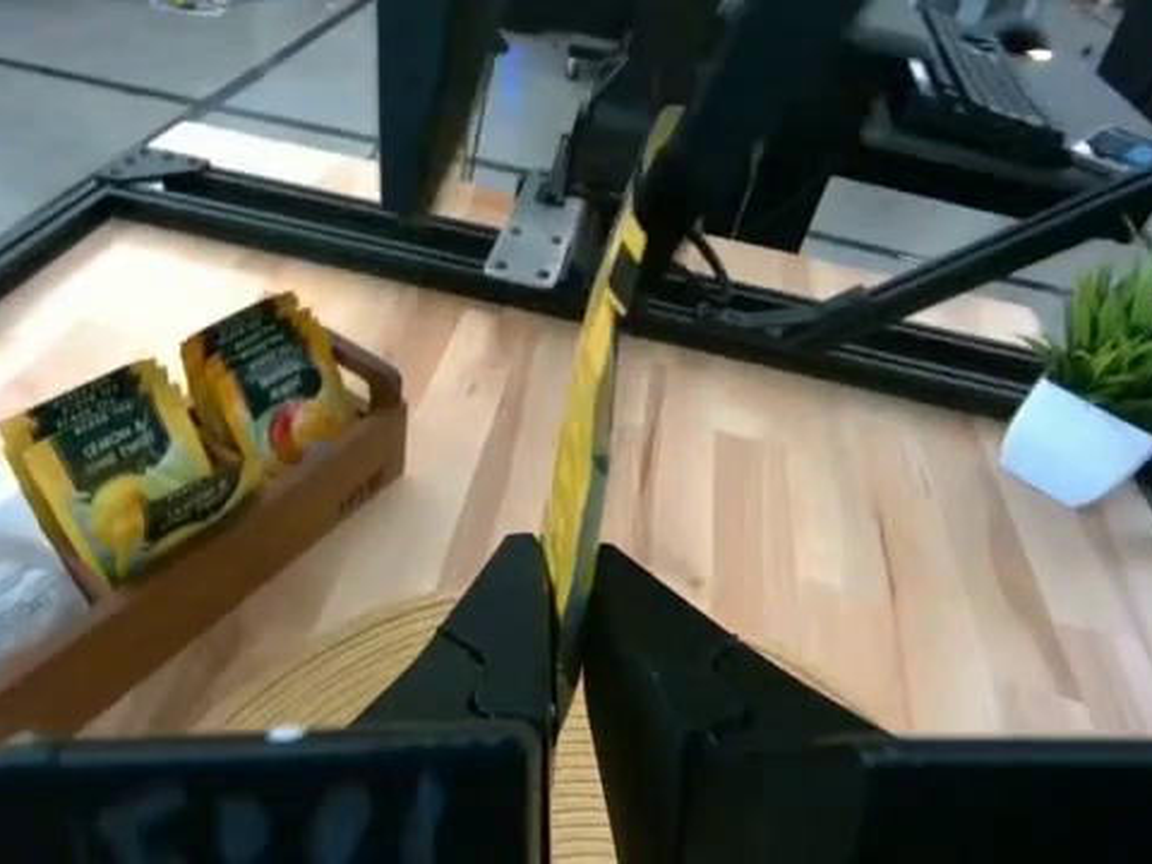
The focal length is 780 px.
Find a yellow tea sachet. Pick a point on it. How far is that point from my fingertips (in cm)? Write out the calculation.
Where the fingertips would meet: pixel (573, 575), depth ≈ 11.0 cm
Yellow tea sachet: pixel (128, 481), depth ≈ 31.3 cm
Ahead = object depth - fingertip depth = 31.3 - 11.0 = 20.3 cm
Right of the fingertips ≈ -16.1 cm
Down from the fingertips ≈ -0.2 cm
Distance = sqrt(ahead^2 + right^2 + down^2) = sqrt(20.3^2 + (-16.1)^2 + (-0.2)^2) = 25.9 cm
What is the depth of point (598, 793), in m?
0.297
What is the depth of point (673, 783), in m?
0.065
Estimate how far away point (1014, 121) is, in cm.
70.3
